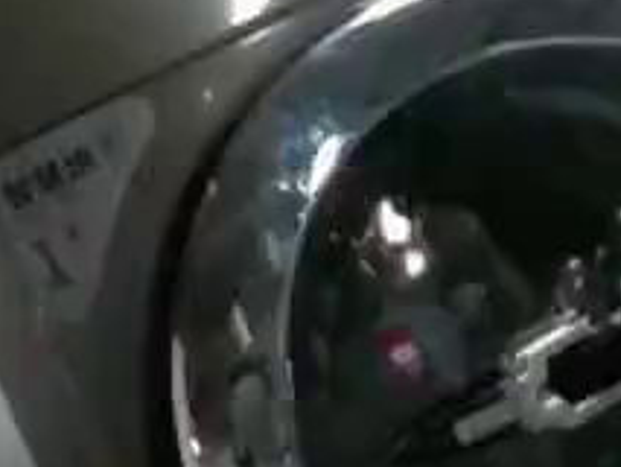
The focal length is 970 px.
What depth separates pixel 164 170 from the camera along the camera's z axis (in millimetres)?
630

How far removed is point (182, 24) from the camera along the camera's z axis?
663 mm

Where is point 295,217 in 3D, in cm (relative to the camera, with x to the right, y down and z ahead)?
(-1.2, -0.9, 61.2)

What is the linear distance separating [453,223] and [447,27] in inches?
5.21

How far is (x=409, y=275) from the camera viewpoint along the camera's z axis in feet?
2.243

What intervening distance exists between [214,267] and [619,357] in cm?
23.5

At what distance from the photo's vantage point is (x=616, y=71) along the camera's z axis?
69.5cm

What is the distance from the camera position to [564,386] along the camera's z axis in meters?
0.473

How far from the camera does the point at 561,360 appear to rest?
473mm

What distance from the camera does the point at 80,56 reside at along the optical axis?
633 millimetres

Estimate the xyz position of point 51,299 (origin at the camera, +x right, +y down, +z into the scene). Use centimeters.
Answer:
(-16.3, 4.1, 59.0)

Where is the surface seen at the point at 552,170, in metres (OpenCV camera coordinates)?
(0.158, -0.041, 0.716)

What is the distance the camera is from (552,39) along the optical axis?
0.682 meters

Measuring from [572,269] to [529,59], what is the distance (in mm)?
144

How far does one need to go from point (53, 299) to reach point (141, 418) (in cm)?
9.3

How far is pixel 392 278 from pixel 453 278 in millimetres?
41

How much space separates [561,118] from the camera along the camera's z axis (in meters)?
0.705

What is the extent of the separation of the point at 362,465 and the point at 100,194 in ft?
0.811
